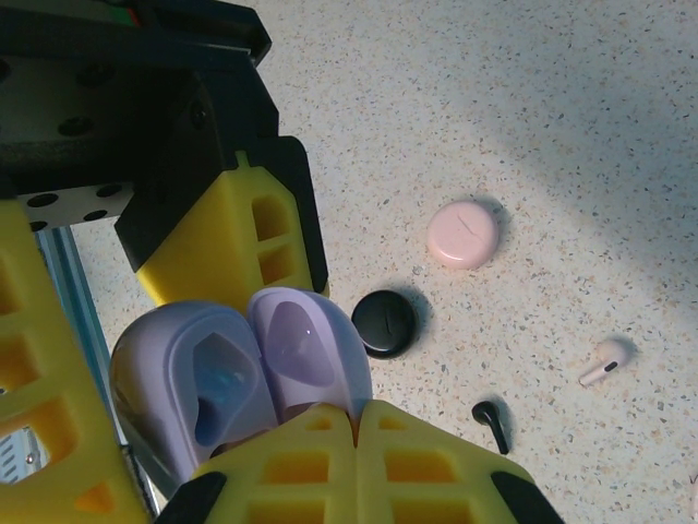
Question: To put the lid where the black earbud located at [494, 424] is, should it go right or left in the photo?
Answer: right

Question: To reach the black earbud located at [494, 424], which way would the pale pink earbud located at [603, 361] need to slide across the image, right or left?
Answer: left

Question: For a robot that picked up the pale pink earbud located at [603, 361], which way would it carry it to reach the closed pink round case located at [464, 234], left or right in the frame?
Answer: left

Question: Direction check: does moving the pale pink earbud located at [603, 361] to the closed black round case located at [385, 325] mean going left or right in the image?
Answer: left

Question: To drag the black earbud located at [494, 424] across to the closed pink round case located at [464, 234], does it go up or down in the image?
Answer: up

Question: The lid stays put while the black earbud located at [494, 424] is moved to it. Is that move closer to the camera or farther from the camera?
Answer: closer

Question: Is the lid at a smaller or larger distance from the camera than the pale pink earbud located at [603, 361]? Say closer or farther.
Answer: closer

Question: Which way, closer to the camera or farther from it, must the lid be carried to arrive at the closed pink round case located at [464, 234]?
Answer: farther

